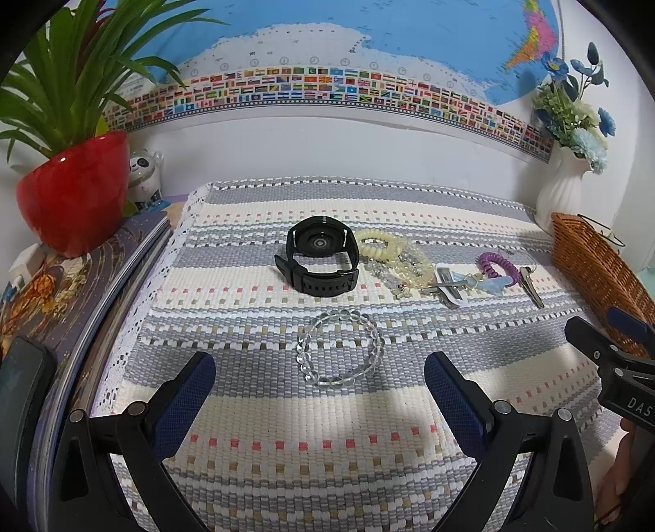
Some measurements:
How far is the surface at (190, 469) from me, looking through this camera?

9.7cm.

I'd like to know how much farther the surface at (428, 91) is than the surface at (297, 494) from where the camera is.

17.8cm.

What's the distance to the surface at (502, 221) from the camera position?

33.0cm.

